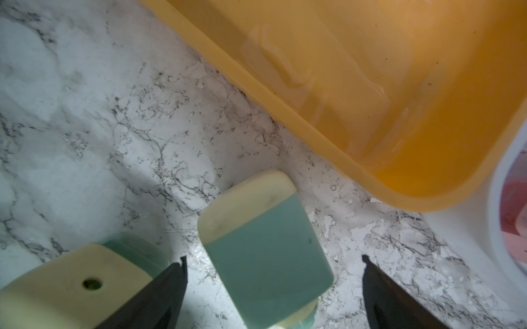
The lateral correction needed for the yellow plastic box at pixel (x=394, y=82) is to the right.
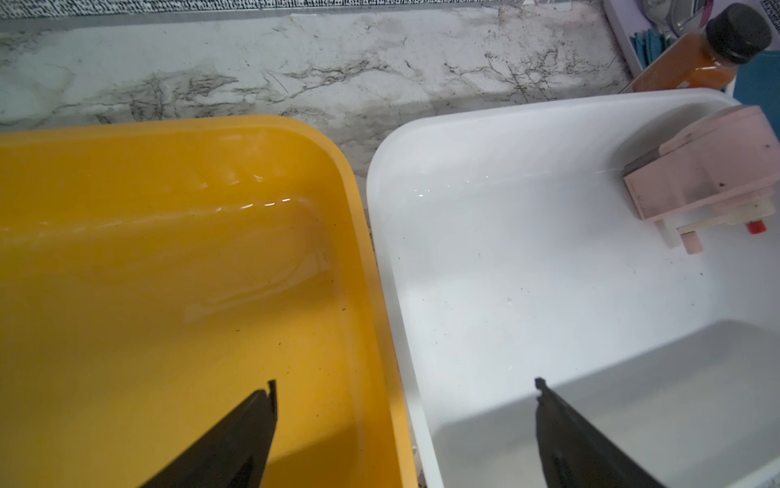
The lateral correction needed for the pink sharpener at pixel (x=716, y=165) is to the right.
